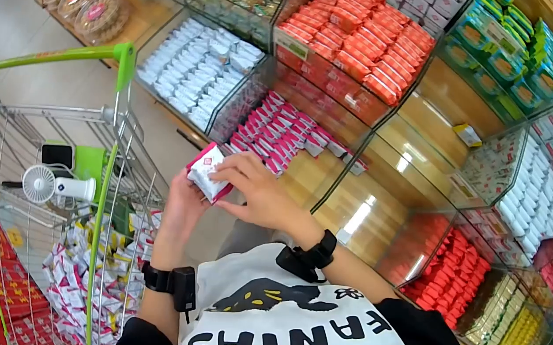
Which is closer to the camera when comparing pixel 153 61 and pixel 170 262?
pixel 170 262

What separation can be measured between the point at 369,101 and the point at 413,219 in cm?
42.8

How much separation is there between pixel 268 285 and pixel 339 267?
11.0 centimetres

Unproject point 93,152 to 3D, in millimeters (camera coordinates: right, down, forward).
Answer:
(-490, -54, 605)

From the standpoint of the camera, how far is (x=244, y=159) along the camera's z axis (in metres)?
0.386

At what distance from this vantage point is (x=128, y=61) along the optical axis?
39.5 centimetres

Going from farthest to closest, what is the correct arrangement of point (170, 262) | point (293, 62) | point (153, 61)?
point (153, 61), point (293, 62), point (170, 262)

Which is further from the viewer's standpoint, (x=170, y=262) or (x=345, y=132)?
(x=345, y=132)

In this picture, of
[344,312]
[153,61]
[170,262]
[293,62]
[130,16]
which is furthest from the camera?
[130,16]

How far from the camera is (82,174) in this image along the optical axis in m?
0.599

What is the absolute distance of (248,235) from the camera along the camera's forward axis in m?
0.653

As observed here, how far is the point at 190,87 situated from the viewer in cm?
61.6

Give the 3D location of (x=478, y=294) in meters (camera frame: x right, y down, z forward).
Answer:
(0.615, 0.366, 0.586)

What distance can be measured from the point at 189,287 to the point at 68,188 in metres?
0.418

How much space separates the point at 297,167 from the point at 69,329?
114.4cm

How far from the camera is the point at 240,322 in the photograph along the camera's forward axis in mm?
242

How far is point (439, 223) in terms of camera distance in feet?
1.964

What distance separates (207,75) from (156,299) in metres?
0.510

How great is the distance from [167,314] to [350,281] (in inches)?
11.03

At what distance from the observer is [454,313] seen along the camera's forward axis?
0.560 meters

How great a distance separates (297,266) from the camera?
39.5cm

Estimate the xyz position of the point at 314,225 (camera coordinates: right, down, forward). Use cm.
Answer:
(5.4, 7.6, 37.8)
